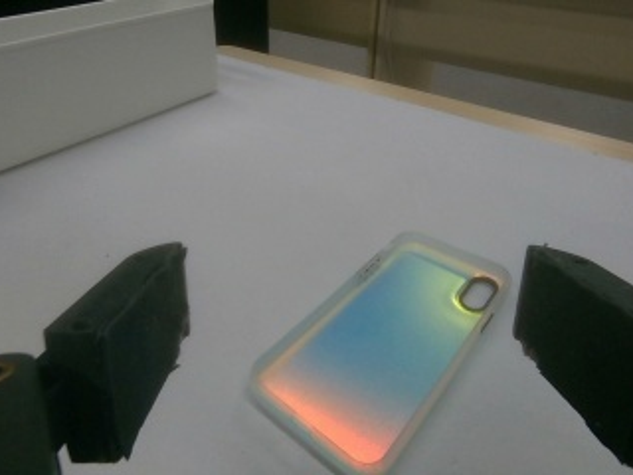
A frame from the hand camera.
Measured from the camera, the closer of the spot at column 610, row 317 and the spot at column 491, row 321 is the spot at column 610, row 317.
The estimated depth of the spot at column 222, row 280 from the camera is 0.26 m.
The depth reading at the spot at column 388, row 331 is 0.23 m.
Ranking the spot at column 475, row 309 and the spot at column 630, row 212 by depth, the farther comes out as the spot at column 630, row 212.
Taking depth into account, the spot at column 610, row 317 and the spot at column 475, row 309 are 0.17 m apart.
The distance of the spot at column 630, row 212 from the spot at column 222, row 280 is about 0.28 m.
